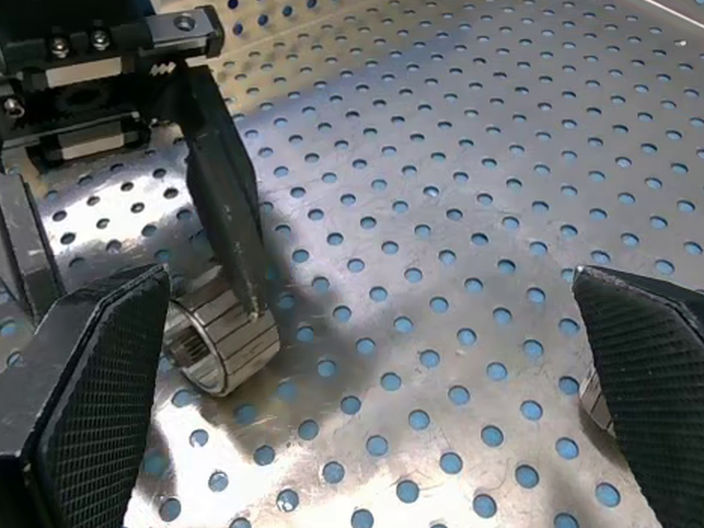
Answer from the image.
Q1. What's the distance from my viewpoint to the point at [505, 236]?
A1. 226 millimetres

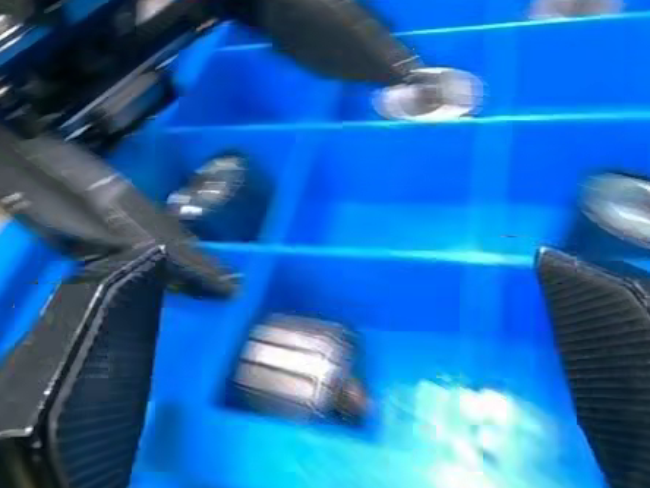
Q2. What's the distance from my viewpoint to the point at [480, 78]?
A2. 188 millimetres

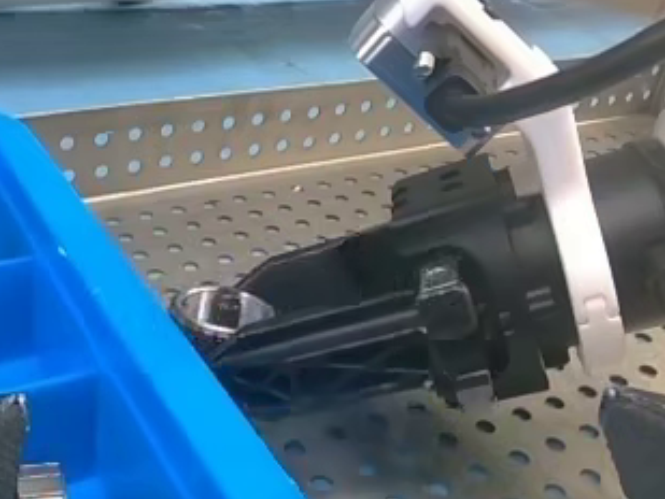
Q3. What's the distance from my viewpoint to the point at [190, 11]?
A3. 609 millimetres

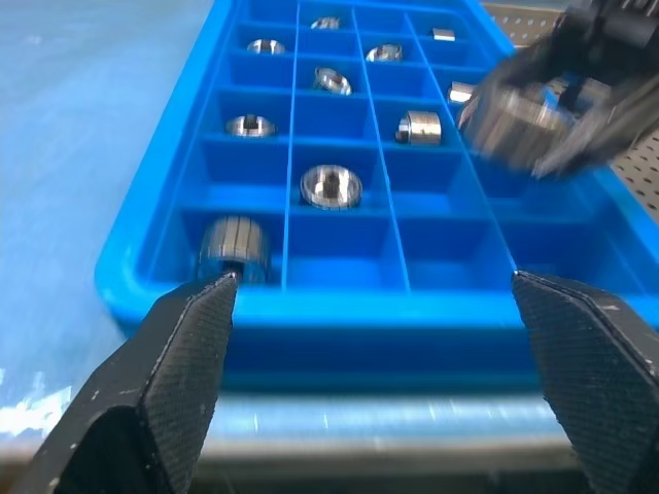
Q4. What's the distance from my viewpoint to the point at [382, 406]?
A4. 156 millimetres

